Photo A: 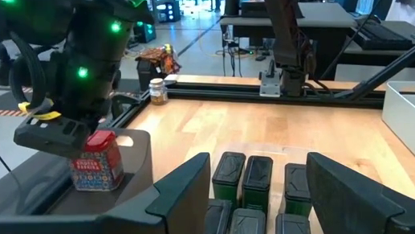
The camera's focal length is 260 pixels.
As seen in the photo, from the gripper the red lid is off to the left.
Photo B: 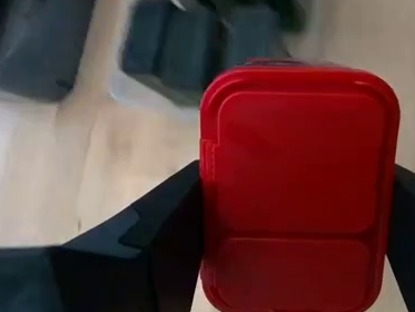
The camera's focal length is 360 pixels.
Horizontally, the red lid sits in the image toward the right.
